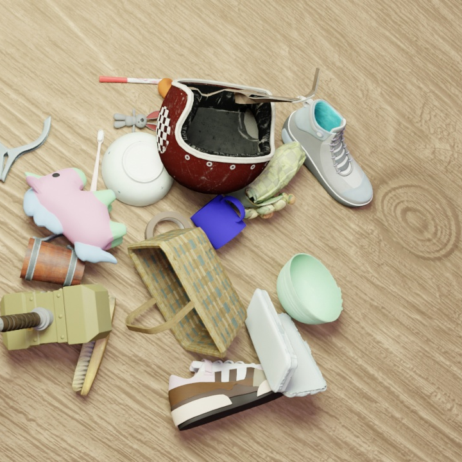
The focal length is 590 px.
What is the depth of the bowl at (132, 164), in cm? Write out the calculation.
Edge pixels: (120, 136), (148, 205)
Real size ~ 15.0 cm
Size in pixels = sqrt((148 - 120)**2 + (205 - 136)**2) = 74 px
Distance from the camera = focal length * real size / size in pixels = 590 * 15.0 / 74 = 119.6 cm
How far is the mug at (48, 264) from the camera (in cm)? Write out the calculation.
Edge pixels: (24, 256), (84, 271)
Real size ~ 11.9 cm
Size in pixels = sqrt((84 - 24)**2 + (271 - 256)**2) = 62 px
Distance from the camera = focal length * real size / size in pixels = 590 * 11.9 / 62 = 113.2 cm
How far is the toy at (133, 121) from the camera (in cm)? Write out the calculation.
Edge pixels: (113, 116), (157, 119)
Real size ~ 9.0 cm
Size in pixels = sqrt((157 - 113)**2 + (119 - 116)**2) = 44 px
Distance from the camera = focal length * real size / size in pixels = 590 * 9.0 / 44 = 120.7 cm
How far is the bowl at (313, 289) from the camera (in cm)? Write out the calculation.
Edge pixels: (307, 254), (307, 324)
Real size ~ 14.4 cm
Size in pixels = 324 - 254 = 70 px
Distance from the camera = focal length * real size / size in pixels = 590 * 14.4 / 70 = 121.4 cm
